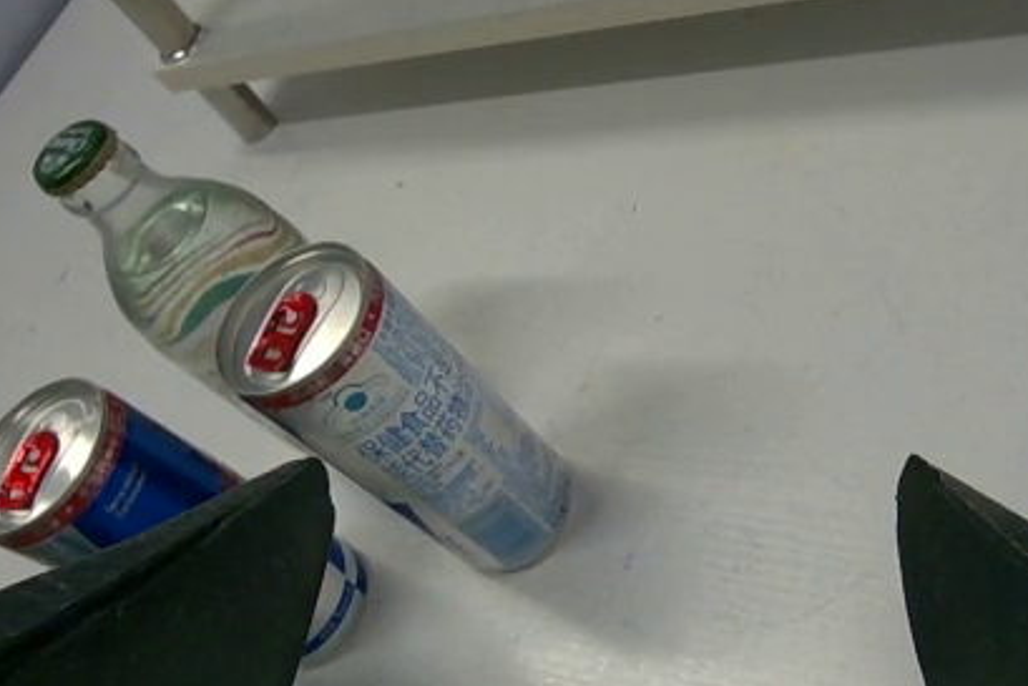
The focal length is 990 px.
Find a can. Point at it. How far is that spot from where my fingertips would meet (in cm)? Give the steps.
Where the fingertips would meet: at (609, 490), depth ≈ 14.9 cm
Can: at (325, 348), depth ≈ 26.5 cm
Forward = object depth - fingertip depth = 26.5 - 14.9 = 11.6 cm
Right of the fingertips ≈ -8.0 cm
Down from the fingertips ≈ -2.3 cm
Straight-line distance = sqrt(forward^2 + right^2 + down^2) = sqrt(11.6^2 + (-8.0)^2 + (-2.3)^2) = 14.3 cm
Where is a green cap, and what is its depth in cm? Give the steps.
Position in the image: (79, 152)
Edges: (42, 187), (104, 125)
Size in pixels = sqrt((104 - 42)^2 + (187 - 125)^2) = 88 px
Real size ≈ 2.6 cm
Distance from the camera = focal length * real size / size in pixels = 990 * 2.6 / 88 = 29.2 cm
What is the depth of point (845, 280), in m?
0.377
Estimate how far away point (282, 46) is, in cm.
49.9
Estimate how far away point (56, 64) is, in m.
0.759
